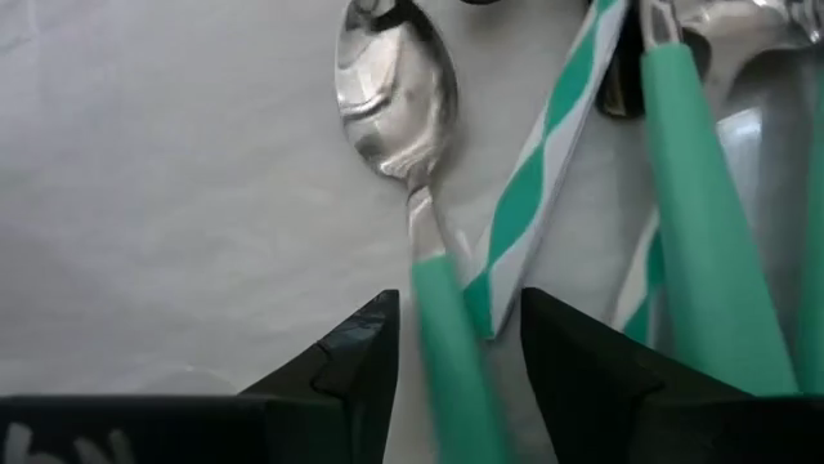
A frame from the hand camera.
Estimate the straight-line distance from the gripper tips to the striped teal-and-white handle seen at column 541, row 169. approximately 4.1 cm
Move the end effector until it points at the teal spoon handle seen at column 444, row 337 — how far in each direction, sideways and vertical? left by 0.3 cm and down by 0.1 cm
